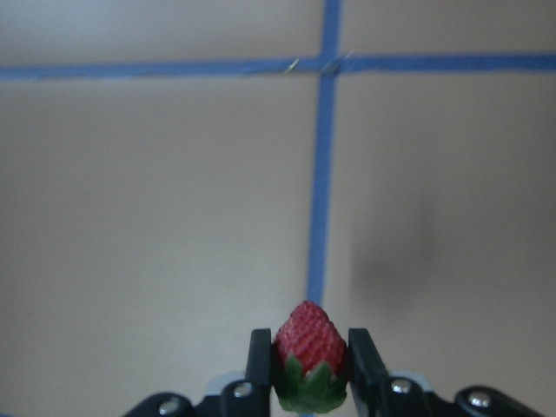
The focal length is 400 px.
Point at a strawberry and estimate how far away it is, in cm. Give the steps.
Pixel: (309, 347)
Edges: (275, 357), (345, 357)
Span in pixels = 345 - 275 = 70 px
Real span ≈ 2.4 cm
Depth = focal length * real span / span in pixels = 400 * 2.4 / 70 = 13.7 cm
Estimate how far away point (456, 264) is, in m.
0.200
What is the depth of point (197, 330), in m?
0.230
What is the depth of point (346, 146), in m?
0.213
